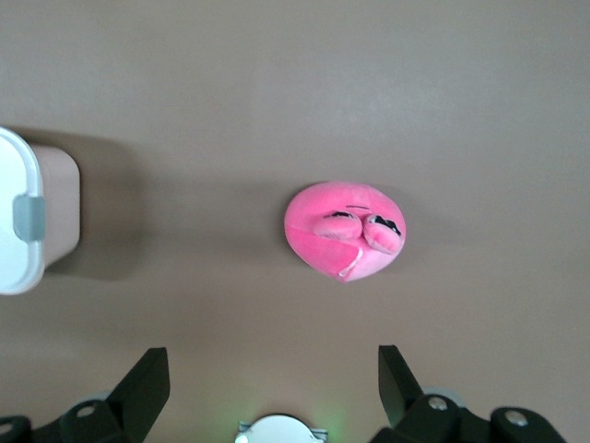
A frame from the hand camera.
Prompt: Say how the jaws should travel, in their own frame, to arrive at the hot-pink toy. Give it in cm.
Response: 7.3 cm to the right, 2.2 cm up, 28.6 cm forward

